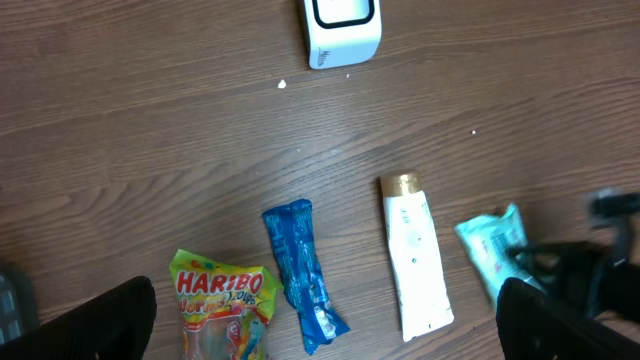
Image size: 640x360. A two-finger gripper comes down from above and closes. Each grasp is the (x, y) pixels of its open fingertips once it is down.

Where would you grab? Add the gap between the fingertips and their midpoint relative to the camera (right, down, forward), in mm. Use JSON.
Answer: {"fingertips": [[377, 252], [440, 238]], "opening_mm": 88, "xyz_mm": [114, 83, 422]}

